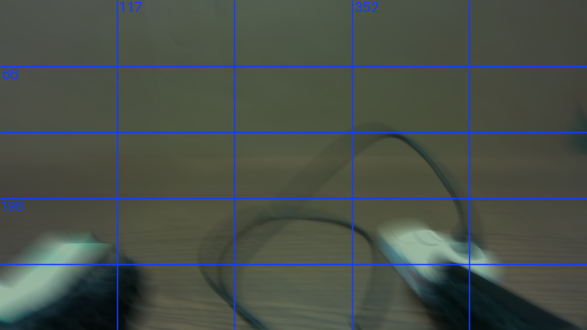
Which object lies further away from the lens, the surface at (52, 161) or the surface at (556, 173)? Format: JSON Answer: {"estimate": "surface at (52, 161)"}
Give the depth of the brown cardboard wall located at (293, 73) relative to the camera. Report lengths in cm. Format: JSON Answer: {"estimate_cm": 57.7}
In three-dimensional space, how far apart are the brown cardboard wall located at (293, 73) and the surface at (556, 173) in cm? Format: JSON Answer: {"estimate_cm": 49.2}
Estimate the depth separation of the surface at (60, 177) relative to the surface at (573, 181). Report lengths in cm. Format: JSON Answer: {"estimate_cm": 10.4}
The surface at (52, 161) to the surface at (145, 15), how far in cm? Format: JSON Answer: {"estimate_cm": 38.9}
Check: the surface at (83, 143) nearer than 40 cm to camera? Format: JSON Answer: {"estimate": false}
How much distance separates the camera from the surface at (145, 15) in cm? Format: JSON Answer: {"estimate_cm": 55.7}
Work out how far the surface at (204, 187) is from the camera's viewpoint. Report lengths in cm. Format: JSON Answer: {"estimate_cm": 51.7}
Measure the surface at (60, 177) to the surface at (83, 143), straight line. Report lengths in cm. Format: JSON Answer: {"estimate_cm": 13.3}
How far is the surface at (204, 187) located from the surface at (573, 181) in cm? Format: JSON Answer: {"estimate_cm": 60.9}
